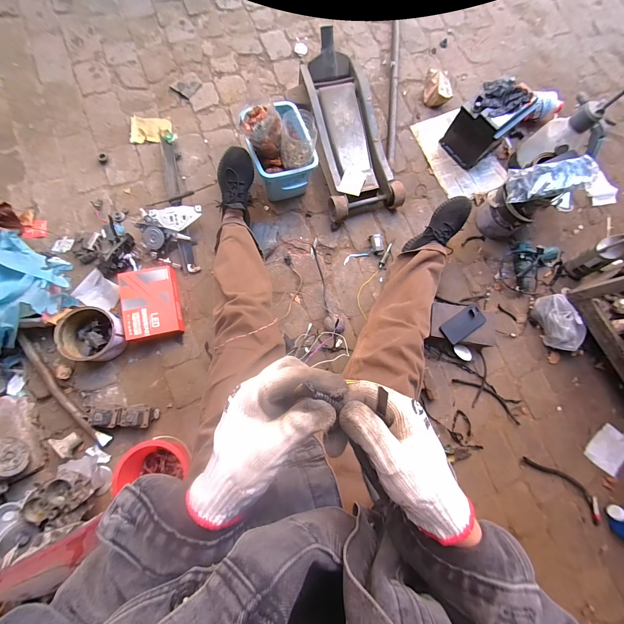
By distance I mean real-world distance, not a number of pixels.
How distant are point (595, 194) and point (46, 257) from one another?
1899mm

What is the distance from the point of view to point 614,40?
1.144m

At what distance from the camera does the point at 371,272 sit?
38.73 inches

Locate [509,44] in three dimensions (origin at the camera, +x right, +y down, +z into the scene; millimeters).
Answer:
(802, -1084, 1153)

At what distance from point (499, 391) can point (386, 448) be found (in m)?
0.937

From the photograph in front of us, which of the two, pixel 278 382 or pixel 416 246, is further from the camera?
pixel 416 246

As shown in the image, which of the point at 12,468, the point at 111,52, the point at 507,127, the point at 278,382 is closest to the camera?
the point at 278,382

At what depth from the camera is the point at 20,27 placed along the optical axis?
1.053m

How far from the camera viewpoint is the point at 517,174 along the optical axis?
82.2cm

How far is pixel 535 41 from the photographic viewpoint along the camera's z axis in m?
1.150

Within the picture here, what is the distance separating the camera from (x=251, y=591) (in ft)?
0.503

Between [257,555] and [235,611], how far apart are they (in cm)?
2.9

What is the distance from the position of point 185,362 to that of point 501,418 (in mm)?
1036

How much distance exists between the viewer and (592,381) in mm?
951

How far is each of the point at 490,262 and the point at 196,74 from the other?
128.8 cm

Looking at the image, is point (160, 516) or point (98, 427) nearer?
point (160, 516)

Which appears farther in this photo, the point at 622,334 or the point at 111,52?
the point at 111,52

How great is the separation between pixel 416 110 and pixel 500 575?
1.339 m

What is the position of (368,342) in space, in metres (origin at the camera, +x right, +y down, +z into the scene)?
(0.141, 0.078, 0.712)

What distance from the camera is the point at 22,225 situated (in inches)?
35.59

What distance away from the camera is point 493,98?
0.889 metres

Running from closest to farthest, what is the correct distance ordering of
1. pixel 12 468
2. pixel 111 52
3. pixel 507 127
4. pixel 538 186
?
1. pixel 12 468
2. pixel 538 186
3. pixel 507 127
4. pixel 111 52

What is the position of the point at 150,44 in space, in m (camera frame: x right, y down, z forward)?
(-0.607, -1.000, 1.067)
